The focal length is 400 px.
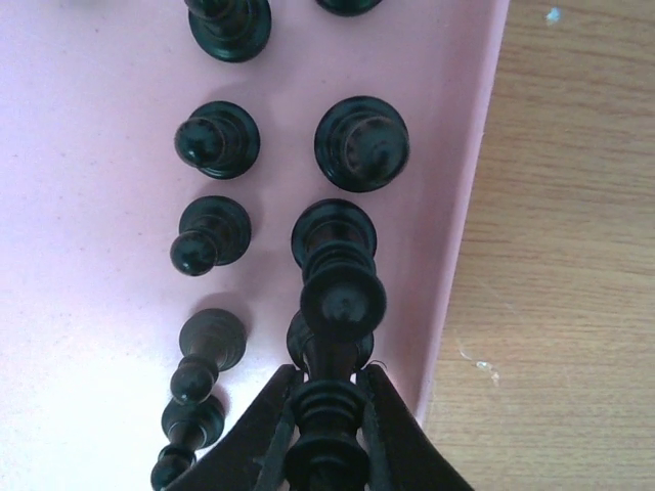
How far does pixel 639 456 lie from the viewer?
11.8 cm

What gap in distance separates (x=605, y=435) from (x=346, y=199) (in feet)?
0.341

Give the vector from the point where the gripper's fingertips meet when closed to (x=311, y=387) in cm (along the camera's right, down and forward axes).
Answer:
(-0.4, -0.8, -2.3)

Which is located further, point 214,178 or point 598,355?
point 598,355

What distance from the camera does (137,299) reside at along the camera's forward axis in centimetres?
9.6

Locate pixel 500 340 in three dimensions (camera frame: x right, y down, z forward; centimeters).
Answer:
(4.6, 2.5, 10.6)

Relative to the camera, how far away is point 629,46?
8.7 centimetres

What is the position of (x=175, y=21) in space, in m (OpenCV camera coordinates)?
(-0.031, -0.045, 0.080)

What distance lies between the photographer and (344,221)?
0.084 metres

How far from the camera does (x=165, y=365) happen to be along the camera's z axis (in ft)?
0.333

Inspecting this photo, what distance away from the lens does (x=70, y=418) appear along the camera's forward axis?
0.345 feet

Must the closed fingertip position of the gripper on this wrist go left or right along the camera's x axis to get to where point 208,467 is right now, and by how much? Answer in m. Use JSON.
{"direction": "left", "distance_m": 0.017}

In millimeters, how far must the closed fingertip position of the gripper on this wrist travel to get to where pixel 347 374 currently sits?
18

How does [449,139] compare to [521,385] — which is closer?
[449,139]

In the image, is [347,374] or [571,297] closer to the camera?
[347,374]

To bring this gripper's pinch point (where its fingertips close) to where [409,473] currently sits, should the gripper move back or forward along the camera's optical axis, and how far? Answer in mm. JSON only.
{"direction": "back", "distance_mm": 43}

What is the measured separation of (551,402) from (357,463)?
0.256 feet

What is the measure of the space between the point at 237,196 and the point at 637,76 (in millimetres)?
93

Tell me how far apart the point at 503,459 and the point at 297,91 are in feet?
0.381

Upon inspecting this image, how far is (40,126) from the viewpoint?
0.085 meters

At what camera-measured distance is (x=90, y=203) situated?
9.0cm

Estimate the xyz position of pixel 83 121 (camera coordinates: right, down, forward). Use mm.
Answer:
(-52, -27, 85)

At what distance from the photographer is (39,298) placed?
0.096m

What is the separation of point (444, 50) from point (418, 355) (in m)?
0.072

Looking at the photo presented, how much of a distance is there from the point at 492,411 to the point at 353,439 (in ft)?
0.215
